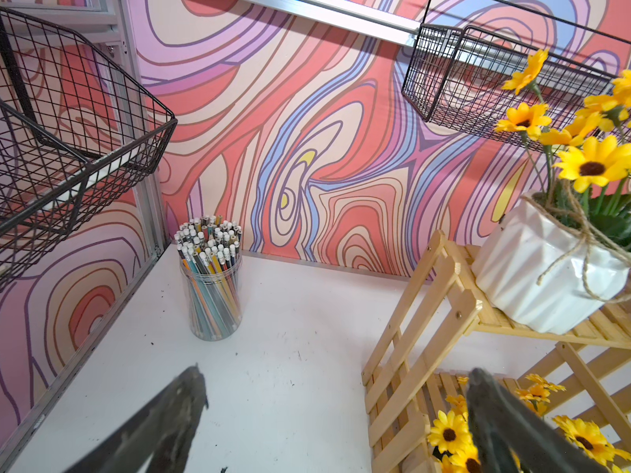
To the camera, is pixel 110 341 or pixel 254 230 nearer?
pixel 110 341

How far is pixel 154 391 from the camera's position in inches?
15.27

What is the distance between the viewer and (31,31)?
289mm

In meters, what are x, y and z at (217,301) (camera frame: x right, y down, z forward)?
(-0.146, 0.092, 0.409)

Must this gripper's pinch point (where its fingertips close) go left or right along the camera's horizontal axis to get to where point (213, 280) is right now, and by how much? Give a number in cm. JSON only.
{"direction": "left", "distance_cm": 14.7}

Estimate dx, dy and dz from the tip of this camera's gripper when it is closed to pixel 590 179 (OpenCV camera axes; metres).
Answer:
(0.151, -0.079, 0.046)

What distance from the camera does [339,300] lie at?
566 mm

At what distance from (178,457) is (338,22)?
46.7 cm

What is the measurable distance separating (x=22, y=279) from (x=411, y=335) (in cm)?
47.8

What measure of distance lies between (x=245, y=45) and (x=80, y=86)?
0.233m

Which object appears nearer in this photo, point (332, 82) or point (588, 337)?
point (588, 337)

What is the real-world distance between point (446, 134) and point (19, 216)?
559mm

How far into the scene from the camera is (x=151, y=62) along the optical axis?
0.441m

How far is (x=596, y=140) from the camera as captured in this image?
0.150 metres

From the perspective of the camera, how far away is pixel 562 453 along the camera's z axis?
0.058 m

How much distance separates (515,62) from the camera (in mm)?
386

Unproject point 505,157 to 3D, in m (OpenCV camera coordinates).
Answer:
(0.385, -0.149, 0.512)

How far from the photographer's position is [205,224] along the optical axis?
37.8 cm

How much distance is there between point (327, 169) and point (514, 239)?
38.0 centimetres

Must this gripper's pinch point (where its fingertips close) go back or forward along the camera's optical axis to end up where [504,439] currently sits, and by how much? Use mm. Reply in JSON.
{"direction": "back", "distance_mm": 28}

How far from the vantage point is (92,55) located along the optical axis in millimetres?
380

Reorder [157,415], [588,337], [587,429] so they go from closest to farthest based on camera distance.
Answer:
[157,415], [588,337], [587,429]

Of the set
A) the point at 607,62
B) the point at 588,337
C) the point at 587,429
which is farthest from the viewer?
the point at 607,62

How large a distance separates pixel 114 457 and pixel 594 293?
26.8 centimetres

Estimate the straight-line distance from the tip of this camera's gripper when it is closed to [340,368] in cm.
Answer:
39.4

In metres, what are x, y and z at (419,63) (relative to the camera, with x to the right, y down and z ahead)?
(0.170, -0.265, 0.419)

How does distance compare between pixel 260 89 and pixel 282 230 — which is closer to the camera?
pixel 260 89
